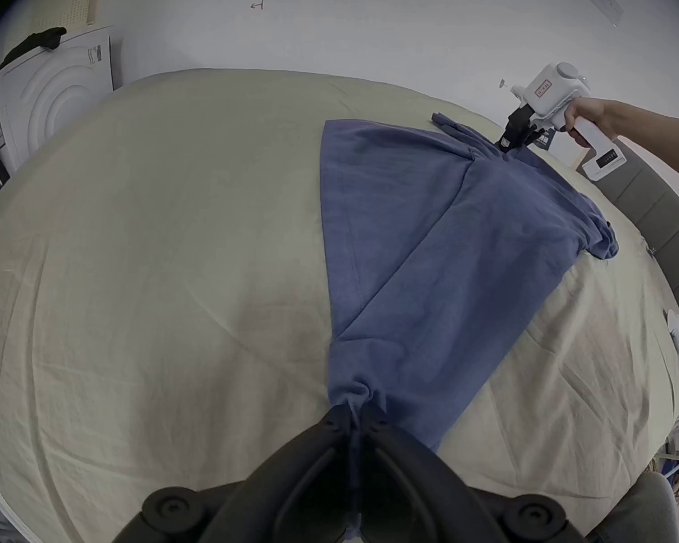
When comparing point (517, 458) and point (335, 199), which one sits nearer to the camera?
point (517, 458)

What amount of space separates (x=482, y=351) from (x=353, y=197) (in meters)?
0.15

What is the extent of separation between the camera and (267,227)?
6.82 inches

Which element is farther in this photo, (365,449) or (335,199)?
(335,199)

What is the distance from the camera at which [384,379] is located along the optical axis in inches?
4.59

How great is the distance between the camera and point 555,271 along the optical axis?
0.20m

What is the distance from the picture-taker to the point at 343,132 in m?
0.29

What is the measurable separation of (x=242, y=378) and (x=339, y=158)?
0.22m

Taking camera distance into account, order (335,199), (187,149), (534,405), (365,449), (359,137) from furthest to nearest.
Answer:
1. (359,137)
2. (187,149)
3. (335,199)
4. (534,405)
5. (365,449)

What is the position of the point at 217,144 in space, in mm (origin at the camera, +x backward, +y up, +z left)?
(-246, 145, 137)

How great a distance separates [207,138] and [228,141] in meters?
0.03

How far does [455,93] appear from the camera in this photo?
802 mm

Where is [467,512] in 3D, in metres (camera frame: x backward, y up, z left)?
(-0.036, -0.057, -0.030)

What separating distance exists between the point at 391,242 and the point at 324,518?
168 millimetres

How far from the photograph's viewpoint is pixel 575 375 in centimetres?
13.4

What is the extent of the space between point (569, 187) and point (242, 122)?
0.56 m

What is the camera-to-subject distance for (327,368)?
4.69 inches

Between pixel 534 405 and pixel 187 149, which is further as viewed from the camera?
pixel 187 149

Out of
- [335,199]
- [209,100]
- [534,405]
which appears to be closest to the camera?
[534,405]

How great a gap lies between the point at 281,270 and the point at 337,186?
0.10 metres

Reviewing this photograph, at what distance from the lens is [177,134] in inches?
10.30

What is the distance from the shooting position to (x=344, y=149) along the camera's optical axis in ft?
0.87

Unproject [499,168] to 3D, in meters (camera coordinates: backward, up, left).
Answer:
(-0.327, 0.169, -0.243)
